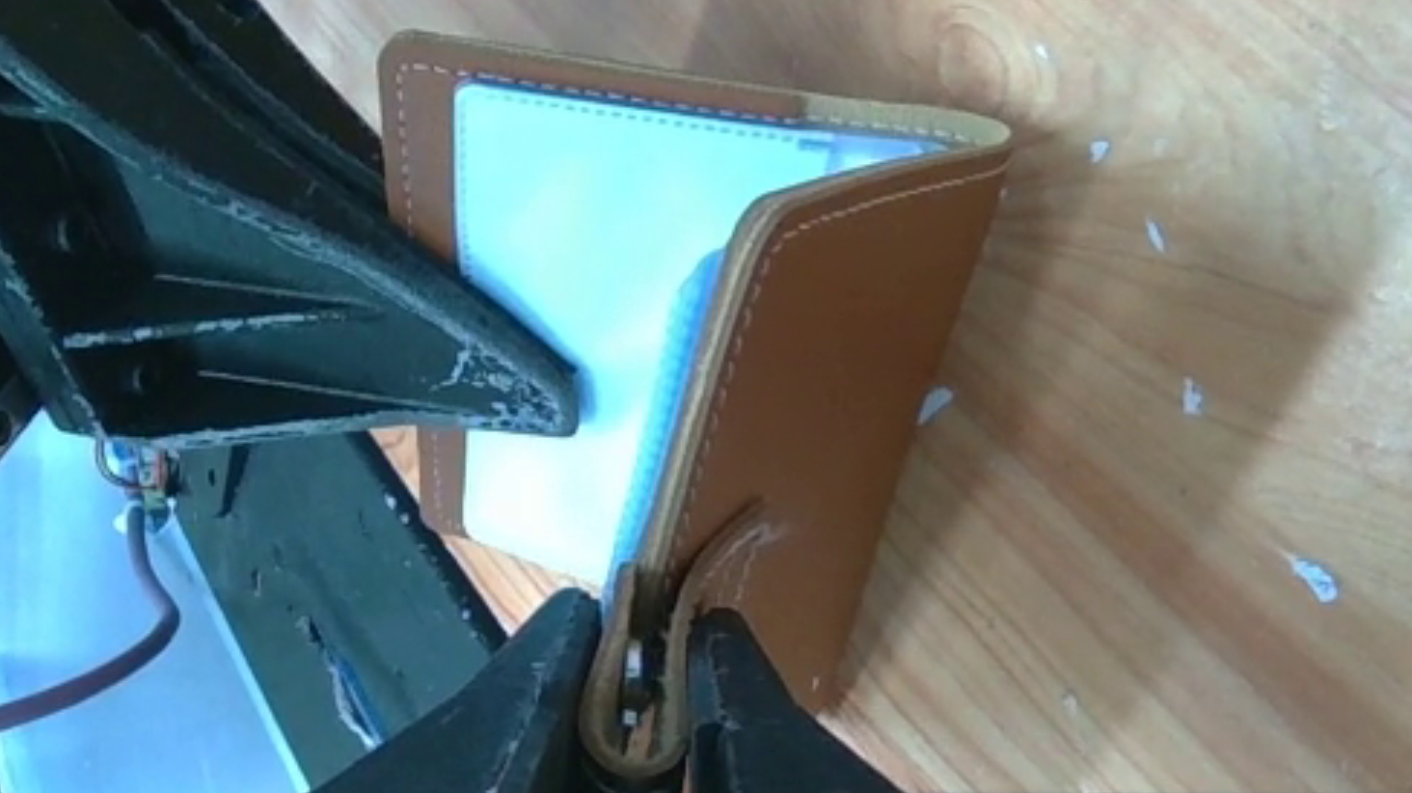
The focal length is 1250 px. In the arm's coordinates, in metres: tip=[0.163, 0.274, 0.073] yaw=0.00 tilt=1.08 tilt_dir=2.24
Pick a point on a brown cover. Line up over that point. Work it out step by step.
Brown cover: at (855, 247)
Where the gripper would land: (963, 558)
Gap right in the image ≈ 0.017 m (measured in the arm's xy plane; from this camera angle, the point appears left of the landing spot)
Gap up in the image ≈ 0.044 m
Image right, in the arm's axes = (cos(yaw), sin(yaw)) = (cos(0.00), sin(0.00)) = (1.000, 0.000)
Image up, in the arm's axes = (-sin(yaw), cos(yaw)) = (0.000, 1.000)
Move = gap right × image right + gap up × image up = 0.017 × (1.000, 0.000) + 0.044 × (0.000, 1.000) = (0.017, 0.044) m
Target = tip + move = (0.163, 0.274) + (0.017, 0.044) = (0.180, 0.318) m
Distance to move = √(0.017² + 0.044²) = 0.047 m
Already lined up (within 0.02 m)? 0.047 ≥ 0.02, so no
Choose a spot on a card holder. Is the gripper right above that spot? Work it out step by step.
Card holder: at (583, 166)
Where the gripper would land: (963, 558)
Gap right in the image ≈ -0.028 m
Gap up in the image ≈ 0.058 m
Image right, in the arm's axes = (cos(yaw), sin(yaw)) = (cos(0.00), sin(0.00)) = (1.000, 0.000)
Image up, in the arm's axes = (-sin(yaw), cos(yaw)) = (0.000, 1.000)
Move = gap right × image right + gap up × image up = -0.028 × (1.000, 0.000) + 0.058 × (0.000, 1.000) = (-0.028, 0.058) m
Target = tip + move = (0.163, 0.274) + (-0.028, 0.058) = (0.135, 0.332) m
Distance to move = √((-0.028)² + 0.058²) = 0.064 m
Lined up (within 0.02 m)? 0.064 ≥ 0.02, so no
